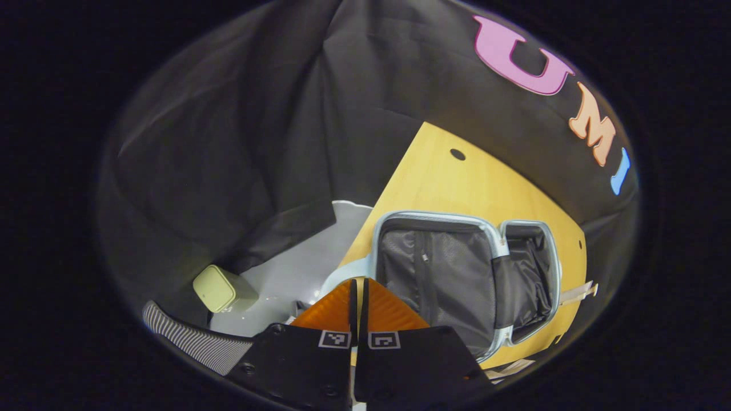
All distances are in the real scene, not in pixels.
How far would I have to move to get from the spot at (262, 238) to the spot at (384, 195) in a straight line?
I'd say 24.2 in.
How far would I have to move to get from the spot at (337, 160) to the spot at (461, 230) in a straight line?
I'd say 26.0 in.
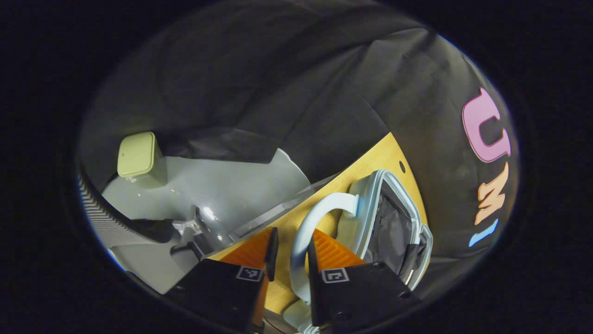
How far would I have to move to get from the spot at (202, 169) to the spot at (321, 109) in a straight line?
I'd say 28.4 in.
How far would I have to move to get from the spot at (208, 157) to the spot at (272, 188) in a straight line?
I'd say 17.2 in.
